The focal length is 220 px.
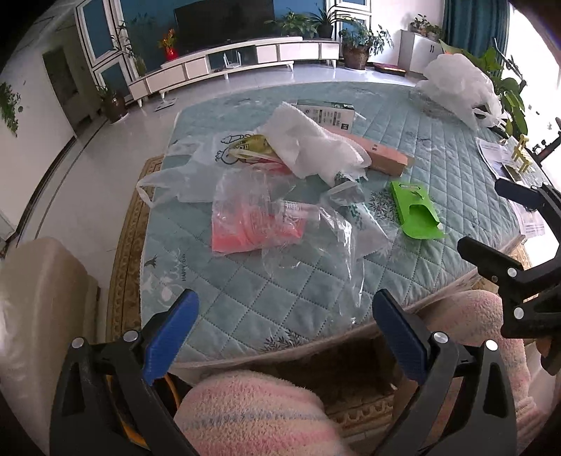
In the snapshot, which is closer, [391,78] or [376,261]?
[376,261]

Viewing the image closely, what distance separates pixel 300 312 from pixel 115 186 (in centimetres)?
151.8

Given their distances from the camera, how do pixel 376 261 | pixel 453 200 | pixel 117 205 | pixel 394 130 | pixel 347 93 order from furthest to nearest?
pixel 117 205
pixel 347 93
pixel 394 130
pixel 453 200
pixel 376 261

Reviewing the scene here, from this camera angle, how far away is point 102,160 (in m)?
1.406

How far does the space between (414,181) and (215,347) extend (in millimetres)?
372

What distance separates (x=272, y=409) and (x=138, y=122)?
260.9 centimetres

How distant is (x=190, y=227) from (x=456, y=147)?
59.9 cm

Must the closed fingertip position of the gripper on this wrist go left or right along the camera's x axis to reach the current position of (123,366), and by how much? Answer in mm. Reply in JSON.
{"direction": "left", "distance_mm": 53}

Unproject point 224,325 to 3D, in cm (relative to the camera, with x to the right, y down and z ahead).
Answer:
(-6.0, 9.8, 20.7)

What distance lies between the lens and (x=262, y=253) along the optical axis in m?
0.252

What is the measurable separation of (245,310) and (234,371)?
0.076 meters

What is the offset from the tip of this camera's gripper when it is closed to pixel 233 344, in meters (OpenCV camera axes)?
(-0.048, 0.080, 0.066)

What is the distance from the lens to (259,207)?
0.255 metres

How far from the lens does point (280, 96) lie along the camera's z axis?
0.512 meters

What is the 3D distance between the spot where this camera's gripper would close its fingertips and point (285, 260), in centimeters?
11.5

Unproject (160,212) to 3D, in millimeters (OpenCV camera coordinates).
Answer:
(-189, -31, 301)

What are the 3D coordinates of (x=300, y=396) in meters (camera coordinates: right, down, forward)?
(0.022, 0.183, 0.189)

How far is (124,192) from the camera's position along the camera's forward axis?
3.531 ft

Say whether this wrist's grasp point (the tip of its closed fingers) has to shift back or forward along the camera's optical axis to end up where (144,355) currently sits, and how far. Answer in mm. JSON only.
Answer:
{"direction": "back", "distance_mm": 73}

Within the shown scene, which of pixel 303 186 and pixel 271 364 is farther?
pixel 303 186

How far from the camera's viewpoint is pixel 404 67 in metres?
2.140

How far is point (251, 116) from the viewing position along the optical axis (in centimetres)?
44.7

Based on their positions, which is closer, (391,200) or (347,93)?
(391,200)

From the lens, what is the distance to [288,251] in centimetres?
25.0

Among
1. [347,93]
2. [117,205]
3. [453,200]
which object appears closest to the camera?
[453,200]

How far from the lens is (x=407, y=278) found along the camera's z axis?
0.220 metres

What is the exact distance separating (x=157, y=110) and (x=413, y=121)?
97.20 inches
